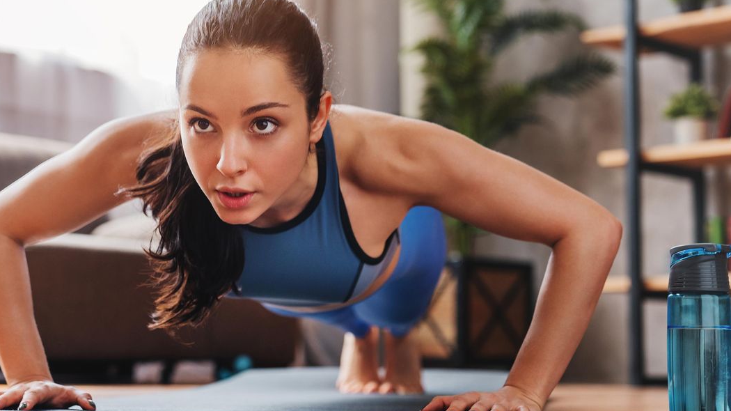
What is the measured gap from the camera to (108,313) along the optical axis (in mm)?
2477

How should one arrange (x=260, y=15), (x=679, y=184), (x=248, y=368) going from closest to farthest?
(x=260, y=15)
(x=248, y=368)
(x=679, y=184)

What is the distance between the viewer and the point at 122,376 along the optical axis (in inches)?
116

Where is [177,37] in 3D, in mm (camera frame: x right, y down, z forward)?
(-689, -615, 3503)

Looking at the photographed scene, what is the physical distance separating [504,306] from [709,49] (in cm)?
118

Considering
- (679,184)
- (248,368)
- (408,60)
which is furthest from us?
(408,60)

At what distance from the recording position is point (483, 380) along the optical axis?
7.67ft

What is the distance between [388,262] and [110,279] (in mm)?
1075

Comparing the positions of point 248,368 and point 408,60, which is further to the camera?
point 408,60

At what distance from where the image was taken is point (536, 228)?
4.36 ft

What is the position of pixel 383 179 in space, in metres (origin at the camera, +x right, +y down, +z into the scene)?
(0.03, -0.04, 1.38)

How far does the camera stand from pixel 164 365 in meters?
2.93

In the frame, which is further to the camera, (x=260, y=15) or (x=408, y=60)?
(x=408, y=60)

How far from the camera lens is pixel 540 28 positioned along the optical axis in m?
3.68

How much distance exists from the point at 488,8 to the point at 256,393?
86.6 inches

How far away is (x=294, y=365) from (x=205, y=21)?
2.24 metres

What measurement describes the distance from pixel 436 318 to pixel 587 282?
1996mm

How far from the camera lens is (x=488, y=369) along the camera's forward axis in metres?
3.31

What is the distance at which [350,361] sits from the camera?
7.07 feet

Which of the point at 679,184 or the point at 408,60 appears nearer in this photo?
the point at 679,184

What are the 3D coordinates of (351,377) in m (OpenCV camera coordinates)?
(-0.03, 0.38, 2.13)

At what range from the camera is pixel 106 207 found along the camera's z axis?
140cm

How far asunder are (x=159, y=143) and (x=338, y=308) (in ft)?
2.02
